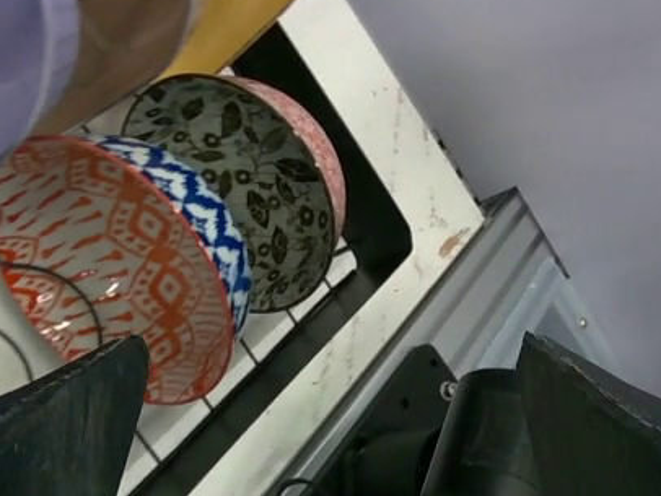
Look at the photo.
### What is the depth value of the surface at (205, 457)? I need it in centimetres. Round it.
roughly 27 cm

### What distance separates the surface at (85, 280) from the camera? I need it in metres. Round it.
roughly 0.29 m

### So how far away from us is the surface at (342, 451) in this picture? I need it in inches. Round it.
roughly 14 in

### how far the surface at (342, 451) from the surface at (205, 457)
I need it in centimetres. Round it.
roughly 10 cm

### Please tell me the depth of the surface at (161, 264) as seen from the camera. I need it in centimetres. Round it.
roughly 29 cm

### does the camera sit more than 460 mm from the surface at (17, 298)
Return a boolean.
false

